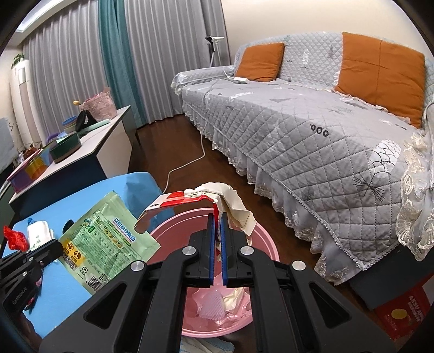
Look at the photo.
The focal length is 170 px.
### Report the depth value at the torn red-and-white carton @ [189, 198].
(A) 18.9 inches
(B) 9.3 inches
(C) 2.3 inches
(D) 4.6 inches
(D)

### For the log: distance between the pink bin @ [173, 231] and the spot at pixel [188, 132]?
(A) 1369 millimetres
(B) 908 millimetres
(A)

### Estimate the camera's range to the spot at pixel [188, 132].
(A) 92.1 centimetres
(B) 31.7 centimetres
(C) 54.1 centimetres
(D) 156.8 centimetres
(D)

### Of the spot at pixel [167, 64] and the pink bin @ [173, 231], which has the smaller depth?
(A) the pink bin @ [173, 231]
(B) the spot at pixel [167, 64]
(A)

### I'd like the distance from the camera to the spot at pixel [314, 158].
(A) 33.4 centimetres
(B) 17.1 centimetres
(A)

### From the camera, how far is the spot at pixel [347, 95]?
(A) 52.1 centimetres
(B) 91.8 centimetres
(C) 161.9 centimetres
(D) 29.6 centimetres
(A)

